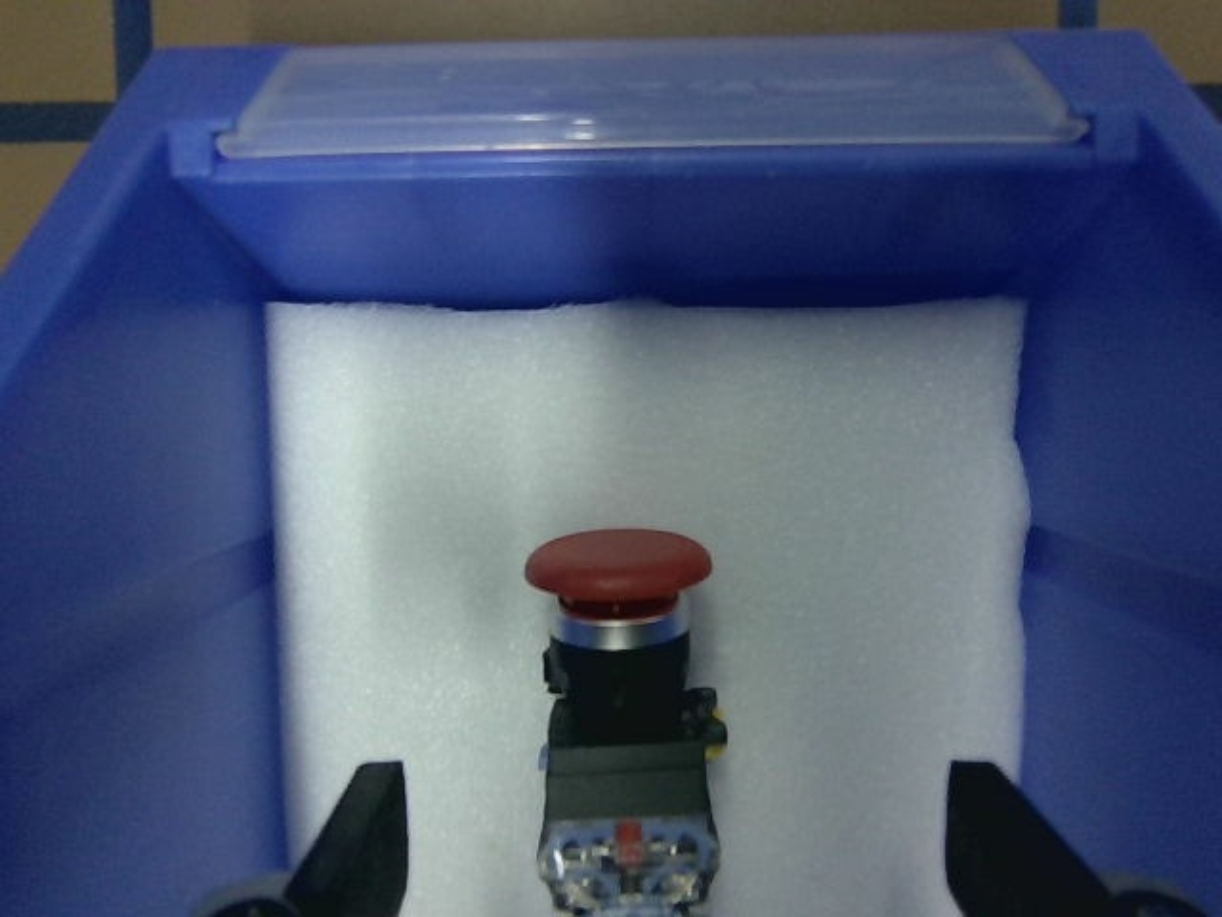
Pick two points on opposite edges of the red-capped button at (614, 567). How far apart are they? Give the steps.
Real span ≈ 3.9 cm
Edge pixels: (527, 567), (711, 567)
Span in pixels = 711 - 527 = 184 px
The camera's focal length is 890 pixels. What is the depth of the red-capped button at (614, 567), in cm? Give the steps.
Distance from the camera = focal length · real span / span in pixels = 890 · 3.9 / 184 = 18.9 cm
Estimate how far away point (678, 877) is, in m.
0.182
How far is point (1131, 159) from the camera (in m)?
0.163
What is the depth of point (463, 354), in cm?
20.3
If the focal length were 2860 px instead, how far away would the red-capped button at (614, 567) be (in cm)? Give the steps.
Distance from the camera = focal length · real span / span in pixels = 2860 · 3.9 / 184 = 60.6 cm
